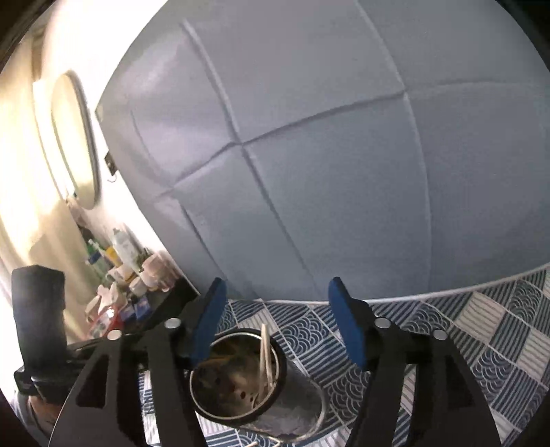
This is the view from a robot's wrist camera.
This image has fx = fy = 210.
In this image, which is closer: pixel (237, 275) or pixel (358, 225)?
pixel (358, 225)
Is pixel (378, 281) further away from the camera than pixel (232, 137)? Reply YES or NO.
YES
From the camera, how far is pixel (317, 52) (centimetres)?
16.0
Between pixel (237, 275) and pixel (232, 137), what's the distance (centimetres)?
28.9
the camera and pixel (402, 128) more than 10 centimetres apart? Reply YES or NO.
YES
Find the distance between pixel (355, 89) and the camera. Report lengths in centimetres.
17.0
